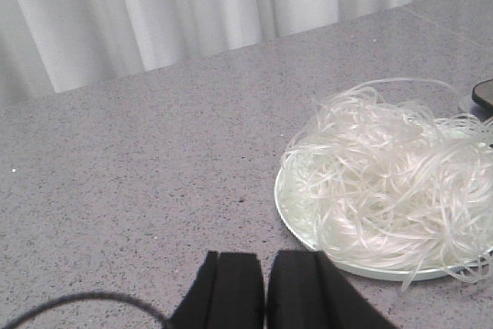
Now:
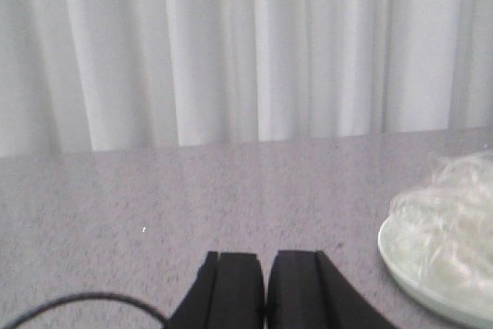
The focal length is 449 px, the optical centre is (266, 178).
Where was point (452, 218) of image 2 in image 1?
[338, 172]
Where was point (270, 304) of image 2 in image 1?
on the gripper
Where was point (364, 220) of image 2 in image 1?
[262, 162]
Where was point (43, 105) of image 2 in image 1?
out of view
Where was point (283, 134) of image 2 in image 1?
[169, 58]
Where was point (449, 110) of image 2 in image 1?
[338, 1]
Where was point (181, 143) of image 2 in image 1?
[56, 89]
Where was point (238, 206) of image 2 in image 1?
[132, 168]
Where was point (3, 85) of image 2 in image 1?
out of view
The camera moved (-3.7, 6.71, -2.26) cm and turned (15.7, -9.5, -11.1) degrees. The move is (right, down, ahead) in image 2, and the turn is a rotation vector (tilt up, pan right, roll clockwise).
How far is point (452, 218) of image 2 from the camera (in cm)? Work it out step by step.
Match in image 1: (338, 172)
Lens distortion: small
Without the rotation = (338, 172) rotated by (-15.7, 9.5, 11.1) degrees = (409, 323)
Parallax in y = 323 - 218 = 105 px
Pixels from centre = 323 - 178 = 145 px
Depth = (focal length * move down - pixels from centre * move ahead) / parallax = (449 * 6.71 - 145 * (-2.26)) / 105 = (3012.79 - (-327.7)) / 105 = 3340.49 / 105 = 31.8 cm
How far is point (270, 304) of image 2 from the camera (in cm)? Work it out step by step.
Match in image 1: it moves with the camera, so can't triangulate
Depth by eye ≈ 10.0 cm
